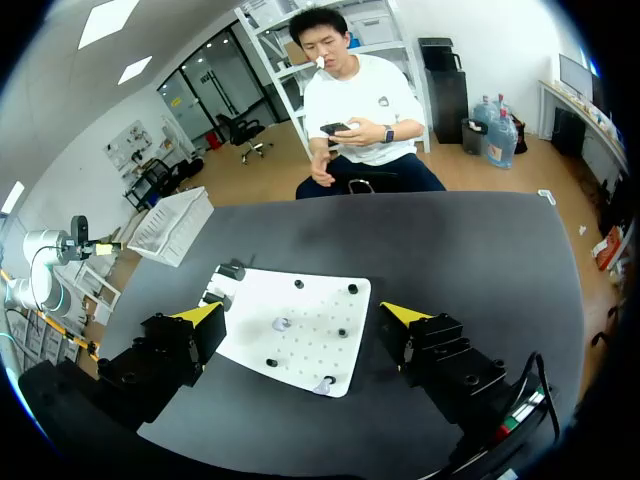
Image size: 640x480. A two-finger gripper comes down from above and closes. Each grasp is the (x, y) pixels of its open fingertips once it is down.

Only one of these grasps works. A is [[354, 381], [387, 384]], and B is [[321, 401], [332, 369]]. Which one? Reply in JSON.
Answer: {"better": "B", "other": "misses"}

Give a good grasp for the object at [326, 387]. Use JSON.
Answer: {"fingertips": [[313, 381], [344, 388]]}

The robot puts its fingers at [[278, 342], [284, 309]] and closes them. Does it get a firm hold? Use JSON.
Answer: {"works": true}

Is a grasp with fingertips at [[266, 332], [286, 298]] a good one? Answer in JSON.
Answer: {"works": false, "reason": "slips"}

